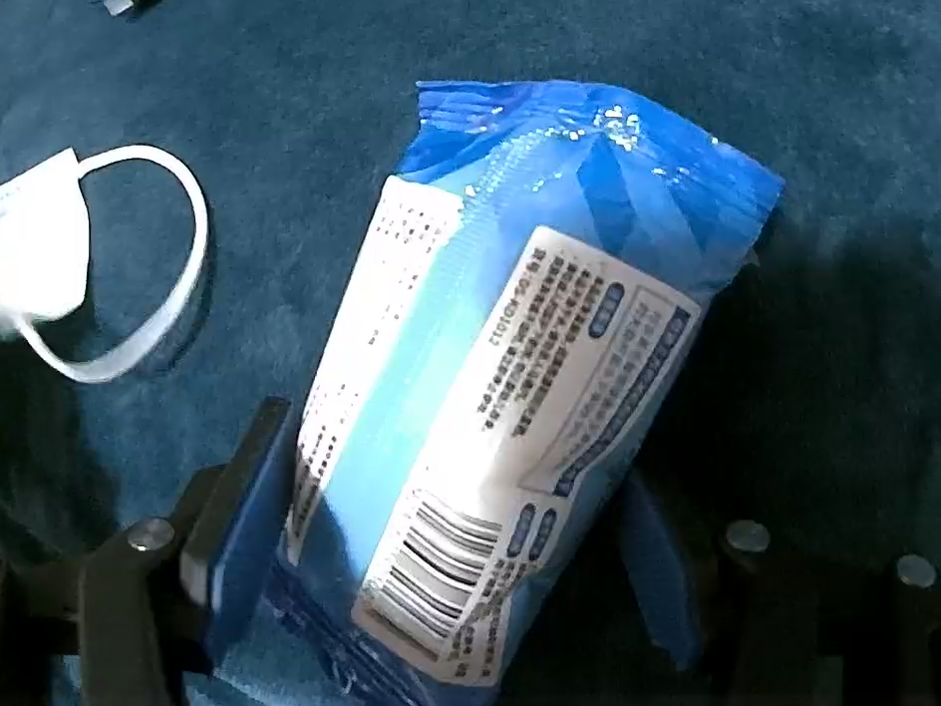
Prompt: What's the spatial distance between the face mask @ (x=0, y=266) and the blue wipes pack @ (x=554, y=239)?
Response: 18.7 cm

Prompt: Not the length, the width: how wide is the blue wipes pack @ (x=554, y=239)?
Response: 5.3 cm

Prompt: Estimate depth: the face mask.
Response: 17.0 cm

